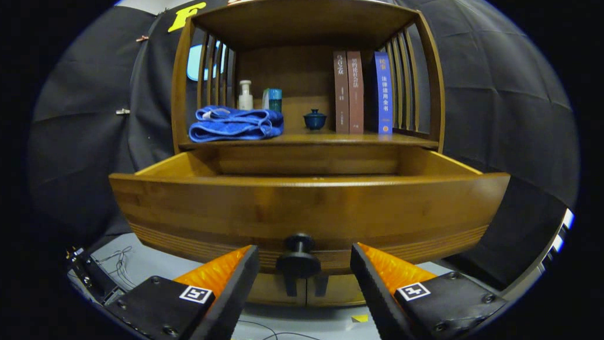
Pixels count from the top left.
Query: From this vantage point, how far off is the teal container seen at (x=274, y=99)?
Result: The depth is 19.9 inches.
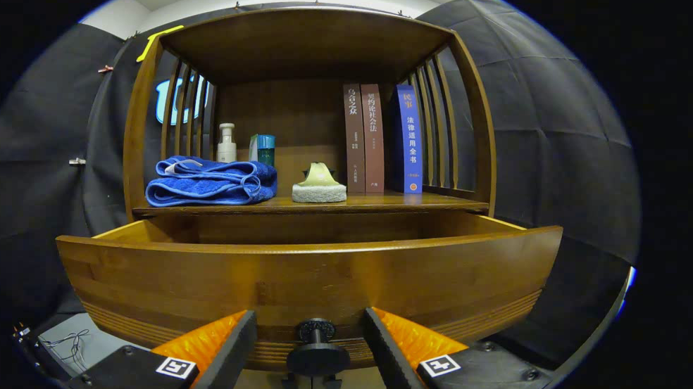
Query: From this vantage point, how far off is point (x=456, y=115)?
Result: The depth is 35.7 inches.
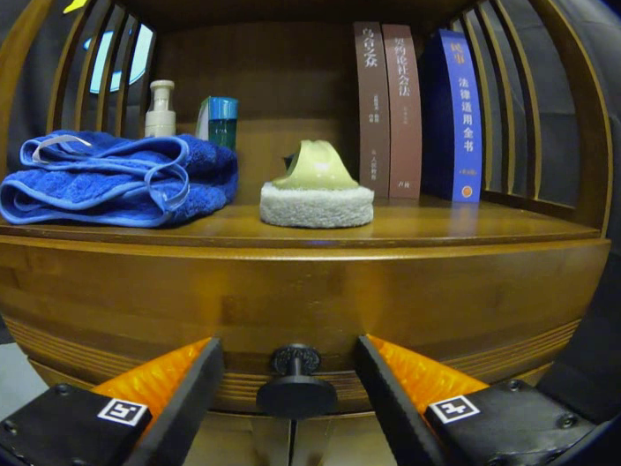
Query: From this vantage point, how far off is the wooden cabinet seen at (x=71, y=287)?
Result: The depth is 5.0 inches.
